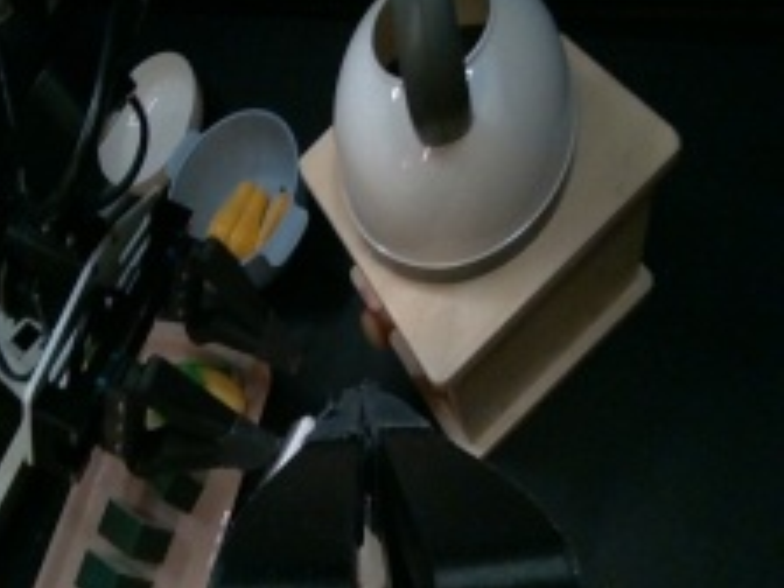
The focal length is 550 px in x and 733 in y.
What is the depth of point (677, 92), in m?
0.389
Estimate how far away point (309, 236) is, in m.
0.463
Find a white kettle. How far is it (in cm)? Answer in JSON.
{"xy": [456, 113], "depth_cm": 21.6}
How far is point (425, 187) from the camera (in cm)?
24.5
